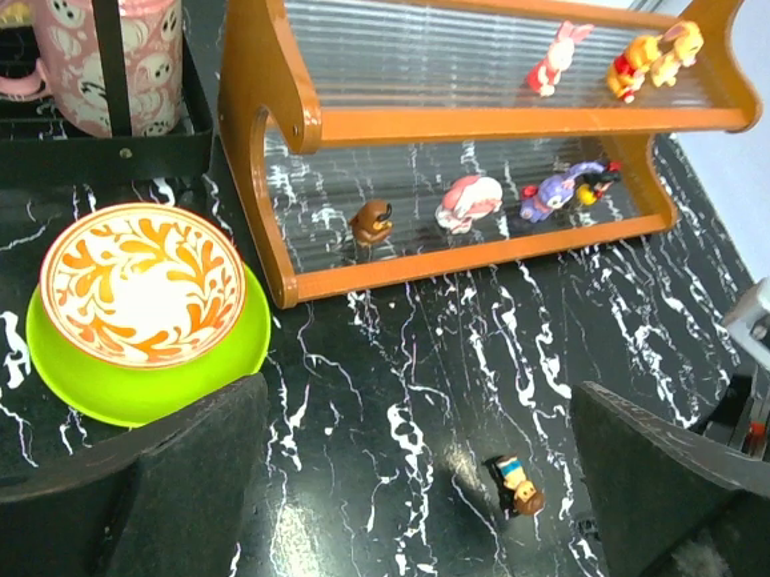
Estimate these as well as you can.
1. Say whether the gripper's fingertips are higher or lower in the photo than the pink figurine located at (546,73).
lower
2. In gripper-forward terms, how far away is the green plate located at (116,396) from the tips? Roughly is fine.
10 centimeters
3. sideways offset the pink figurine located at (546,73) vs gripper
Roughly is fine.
9 centimeters to the right
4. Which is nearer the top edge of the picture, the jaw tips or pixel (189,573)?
the jaw tips
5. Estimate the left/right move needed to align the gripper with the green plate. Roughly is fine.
20 centimeters to the left
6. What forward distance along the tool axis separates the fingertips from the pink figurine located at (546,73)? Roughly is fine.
32 centimeters
